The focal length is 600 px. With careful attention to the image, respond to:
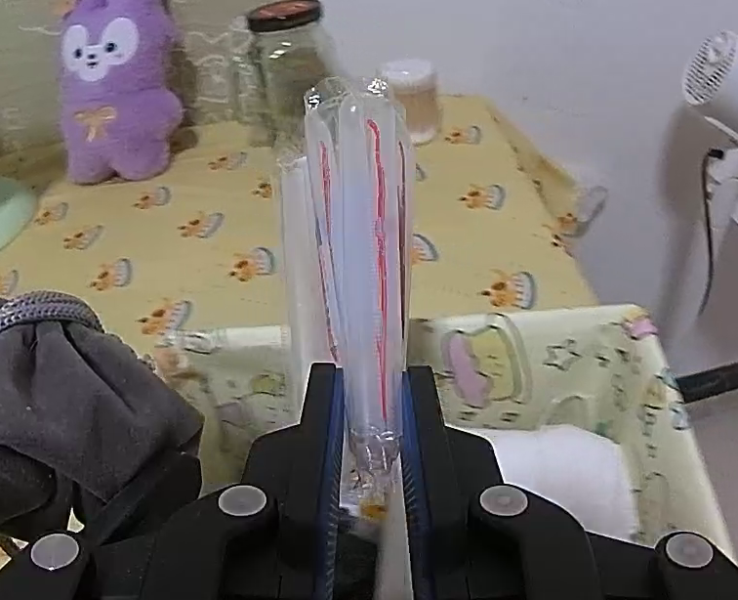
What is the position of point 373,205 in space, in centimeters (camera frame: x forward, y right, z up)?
(13.6, 0.1, 2.1)

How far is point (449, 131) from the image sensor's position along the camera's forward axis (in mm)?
579

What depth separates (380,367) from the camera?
132 mm

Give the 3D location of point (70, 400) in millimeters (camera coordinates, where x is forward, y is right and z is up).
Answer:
(107, -58, -21)

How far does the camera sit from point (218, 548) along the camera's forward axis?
73 mm

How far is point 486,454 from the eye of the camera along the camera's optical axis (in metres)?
0.097

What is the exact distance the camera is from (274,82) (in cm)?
52.9

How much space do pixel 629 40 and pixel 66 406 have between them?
72.8 centimetres

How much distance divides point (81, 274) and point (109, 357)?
0.380 meters

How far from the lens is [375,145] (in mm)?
143

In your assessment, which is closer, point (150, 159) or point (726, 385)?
point (150, 159)

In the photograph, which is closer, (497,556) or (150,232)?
(497,556)

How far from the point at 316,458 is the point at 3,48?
719 mm

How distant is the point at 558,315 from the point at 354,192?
4.76 inches

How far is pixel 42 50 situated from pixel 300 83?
0.337 meters

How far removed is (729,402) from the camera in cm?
111.1

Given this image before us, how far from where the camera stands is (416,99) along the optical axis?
53.9 cm

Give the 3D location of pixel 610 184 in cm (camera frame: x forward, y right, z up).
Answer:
(76.2, 32.9, 15.1)

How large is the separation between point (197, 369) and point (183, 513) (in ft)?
0.554

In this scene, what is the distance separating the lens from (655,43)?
0.636 meters

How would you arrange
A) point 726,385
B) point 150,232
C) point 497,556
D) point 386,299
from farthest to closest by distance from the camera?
point 726,385 > point 150,232 > point 386,299 > point 497,556

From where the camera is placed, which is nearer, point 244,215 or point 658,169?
point 244,215

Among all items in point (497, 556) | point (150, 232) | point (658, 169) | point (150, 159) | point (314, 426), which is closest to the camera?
point (497, 556)
